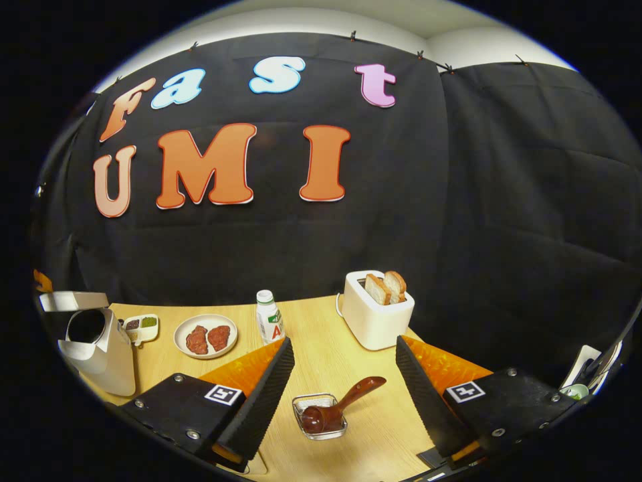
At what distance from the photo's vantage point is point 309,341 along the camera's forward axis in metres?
0.53

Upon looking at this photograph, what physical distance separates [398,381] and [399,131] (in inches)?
36.97

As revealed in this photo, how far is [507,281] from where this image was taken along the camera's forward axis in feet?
1.69

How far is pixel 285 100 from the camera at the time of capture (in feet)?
1.94

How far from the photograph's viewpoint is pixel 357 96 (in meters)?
0.64

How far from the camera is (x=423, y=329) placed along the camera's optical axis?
919 millimetres

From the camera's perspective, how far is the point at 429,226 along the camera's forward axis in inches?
34.72

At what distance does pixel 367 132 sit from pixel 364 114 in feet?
0.29

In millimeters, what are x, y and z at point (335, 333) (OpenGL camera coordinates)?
(36, -302, -565)

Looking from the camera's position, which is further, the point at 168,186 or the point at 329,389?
the point at 168,186

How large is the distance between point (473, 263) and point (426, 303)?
0.37 m

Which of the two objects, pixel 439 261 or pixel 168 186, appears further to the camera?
pixel 439 261

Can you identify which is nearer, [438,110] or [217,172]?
[217,172]

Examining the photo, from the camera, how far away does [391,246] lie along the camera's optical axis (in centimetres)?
86.9

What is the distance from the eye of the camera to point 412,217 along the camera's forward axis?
84.9 centimetres

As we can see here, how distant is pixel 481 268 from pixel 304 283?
694mm

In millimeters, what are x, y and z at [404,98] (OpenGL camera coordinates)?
(333, 695, -666)
